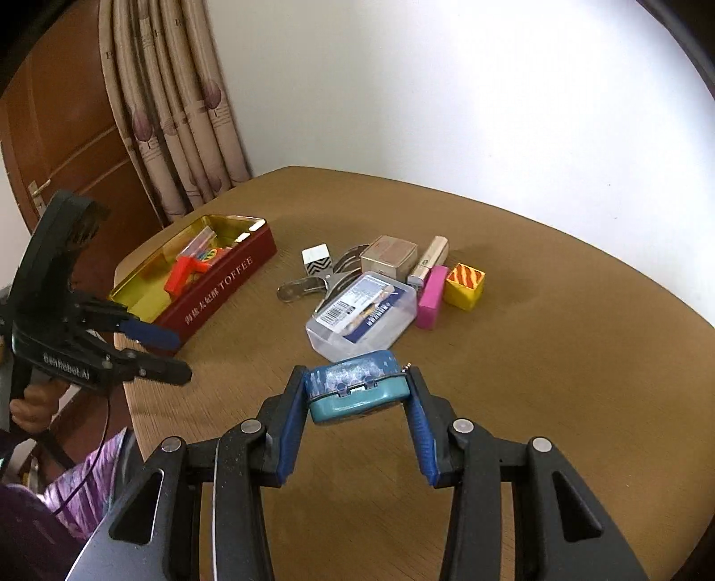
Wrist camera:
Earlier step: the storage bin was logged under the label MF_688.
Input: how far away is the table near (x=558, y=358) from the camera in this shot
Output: 192mm
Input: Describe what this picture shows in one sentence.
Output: A gripper holds a small object over a brown table with scissors, small blocks, plastic containers and an open box on it, while another gripper is visible at the left.
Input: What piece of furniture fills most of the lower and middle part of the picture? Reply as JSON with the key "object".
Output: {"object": "table"}
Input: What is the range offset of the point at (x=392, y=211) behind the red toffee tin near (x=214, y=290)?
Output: 116mm
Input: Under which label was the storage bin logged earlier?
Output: The storage bin was logged under the label MF_688.
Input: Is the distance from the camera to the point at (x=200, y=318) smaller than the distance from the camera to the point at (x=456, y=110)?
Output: yes
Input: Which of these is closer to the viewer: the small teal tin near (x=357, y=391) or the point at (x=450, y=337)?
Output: the small teal tin near (x=357, y=391)
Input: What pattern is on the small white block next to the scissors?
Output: It has a black zigzag pattern.
